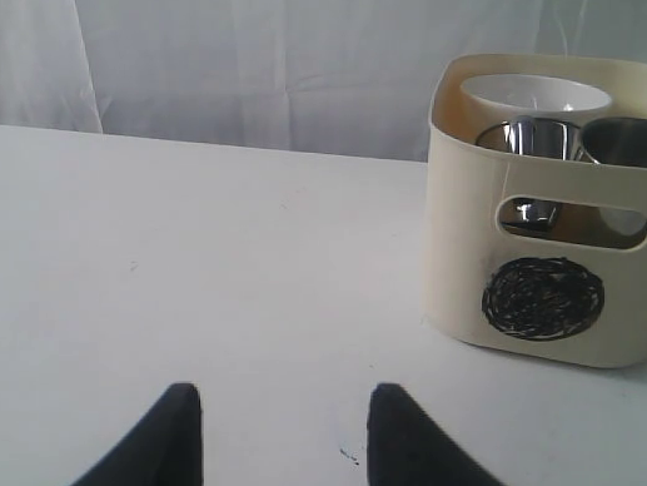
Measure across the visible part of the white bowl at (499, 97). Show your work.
Real size ≈ 13.0 cm
Edges: (466, 106), (606, 92)
Apparent size = √((606 − 466)² + (106 − 92)²) = 141 px
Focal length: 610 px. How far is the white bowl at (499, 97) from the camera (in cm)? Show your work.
Distance from the camera = focal length × real size ÷ apparent size = 610 × 13.0 ÷ 141 = 56.2 cm
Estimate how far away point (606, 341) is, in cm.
41.9
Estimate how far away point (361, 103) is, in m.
0.795
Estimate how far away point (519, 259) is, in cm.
40.8
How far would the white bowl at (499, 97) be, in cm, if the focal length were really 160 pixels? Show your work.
Distance from the camera = focal length × real size ÷ apparent size = 160 × 13.0 ÷ 141 = 14.8 cm
